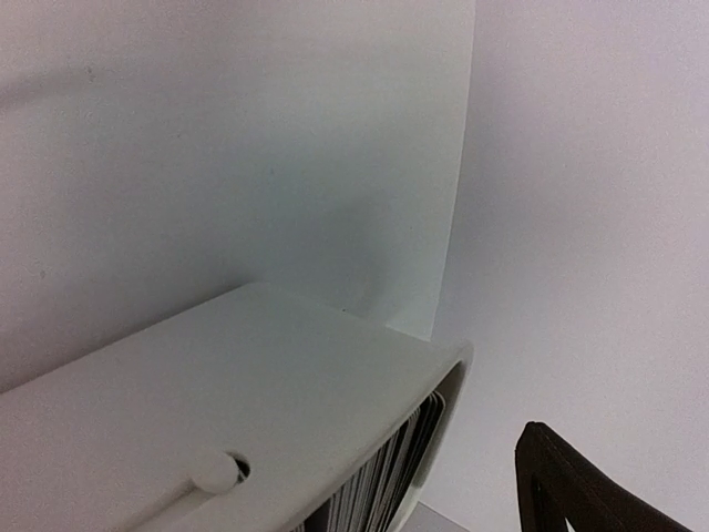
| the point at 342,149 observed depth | 0.119 meters |
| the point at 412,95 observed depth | 0.139 meters |
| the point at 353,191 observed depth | 0.131 meters |
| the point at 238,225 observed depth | 0.097 meters |
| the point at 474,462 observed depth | 0.323 meters |
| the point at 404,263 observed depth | 0.183 meters |
